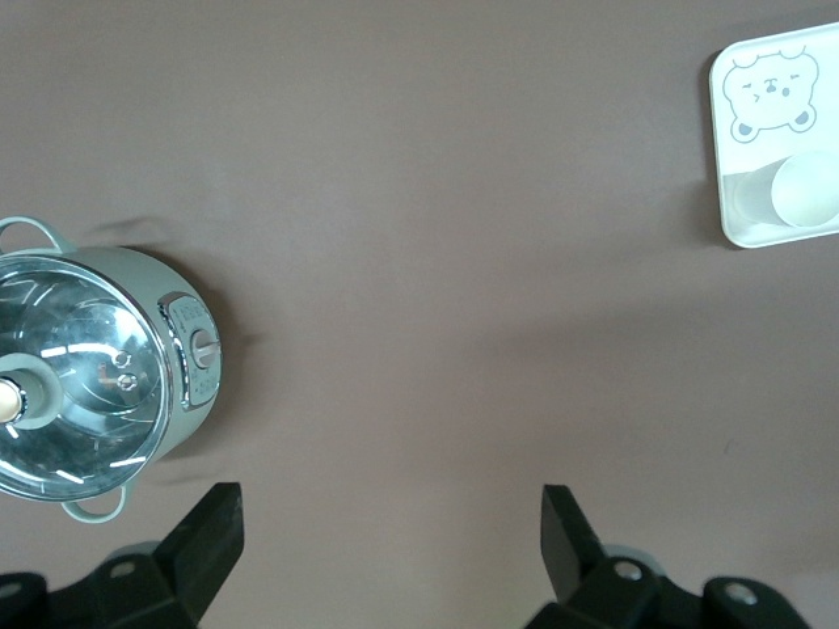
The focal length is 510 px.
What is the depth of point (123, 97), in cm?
56.0
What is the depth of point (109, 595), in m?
0.10
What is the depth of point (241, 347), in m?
0.61
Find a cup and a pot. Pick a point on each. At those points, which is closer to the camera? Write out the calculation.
Cup: pixel (791, 193), depth: about 49.4 cm
Pot: pixel (112, 347), depth: about 54.6 cm
Compare the depths: 49.4 < 54.6
Answer: cup
